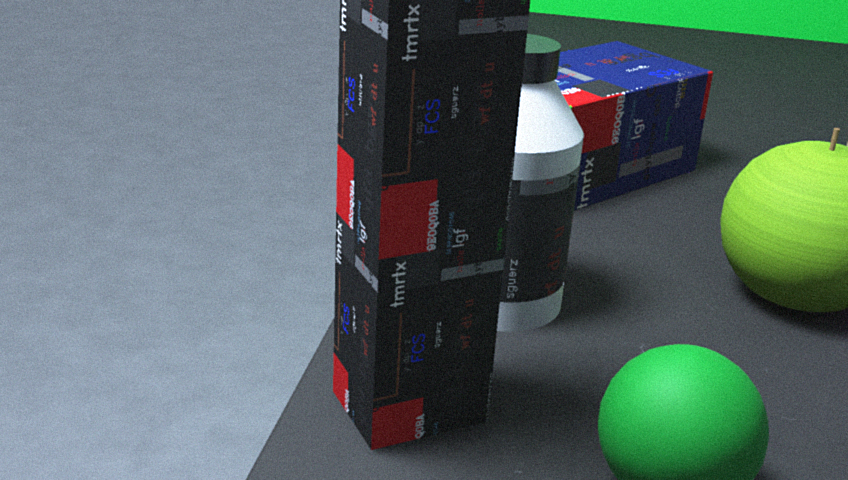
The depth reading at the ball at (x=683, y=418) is 32 cm.
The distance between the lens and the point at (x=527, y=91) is 42 cm.
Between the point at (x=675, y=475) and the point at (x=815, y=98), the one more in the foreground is the point at (x=675, y=475).
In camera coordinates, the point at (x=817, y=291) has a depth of 45 cm.
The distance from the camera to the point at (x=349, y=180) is 35 cm.
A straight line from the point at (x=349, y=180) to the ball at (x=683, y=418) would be 14 cm long.
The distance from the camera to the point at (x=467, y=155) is 33 cm.
